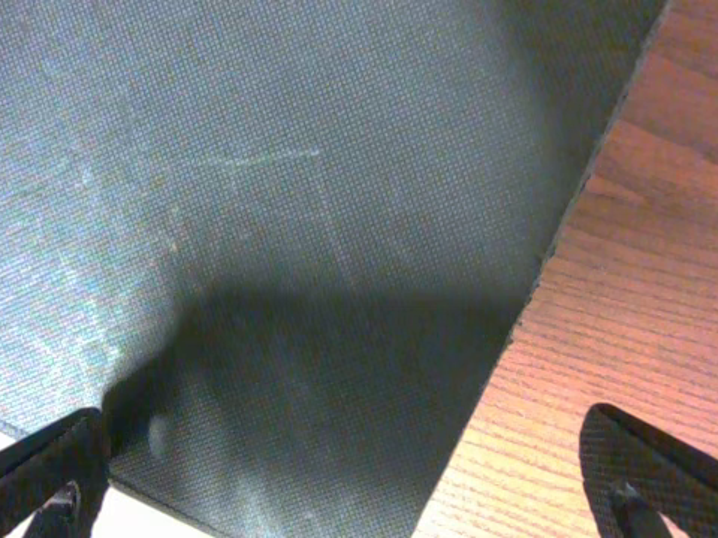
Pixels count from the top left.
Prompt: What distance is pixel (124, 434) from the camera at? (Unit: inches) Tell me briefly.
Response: Seen from the camera, pixel (124, 434) lies at a depth of 3.9 inches.

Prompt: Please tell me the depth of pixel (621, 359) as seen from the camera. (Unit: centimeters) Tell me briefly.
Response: Pixel (621, 359) appears at a camera distance of 17.1 centimeters.

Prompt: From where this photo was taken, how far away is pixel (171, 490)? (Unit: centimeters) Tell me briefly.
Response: Relative to the camera, pixel (171, 490) sits at a depth of 9.9 centimeters.

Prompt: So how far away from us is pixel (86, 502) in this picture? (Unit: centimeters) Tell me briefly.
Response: Along the camera's viewing axis, pixel (86, 502) is 8.7 centimeters out.

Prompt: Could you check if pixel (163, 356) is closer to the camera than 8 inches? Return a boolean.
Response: True

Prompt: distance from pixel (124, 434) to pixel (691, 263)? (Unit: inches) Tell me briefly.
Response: The distance of pixel (124, 434) from pixel (691, 263) is about 7.1 inches.

